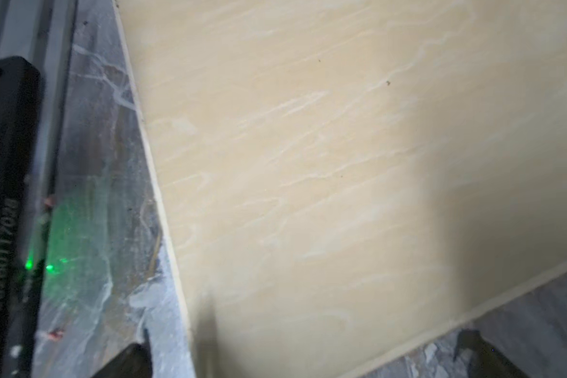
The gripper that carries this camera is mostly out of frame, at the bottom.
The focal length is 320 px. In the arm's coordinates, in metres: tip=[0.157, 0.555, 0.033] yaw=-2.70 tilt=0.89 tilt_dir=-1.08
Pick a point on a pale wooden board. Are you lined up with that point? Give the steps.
Pale wooden board: at (445, 87)
Spot straight below the gripper: (315, 359)
Error right in the image ≈ 0.059 m
Error up in the image ≈ 0.105 m
Image right, in the arm's axes = (cos(yaw), sin(yaw)) = (cos(-2.70), sin(-2.70)) = (-0.904, -0.427)
Image up, in the arm's axes = (-sin(yaw), cos(yaw)) = (0.427, -0.904)
Move = error right × image right + error up × image up = 0.059 × (-0.904, -0.427) + 0.105 × (0.427, -0.904) = (-0.009, -0.120) m
New position = tip + move = (0.157, 0.555) + (-0.009, -0.120) = (0.148, 0.435) m
Length of the move = √((-0.009)² + (-0.120)²) = 0.120 m
Lined up (within 0.02 m)? 0.120 ≥ 0.02, so no
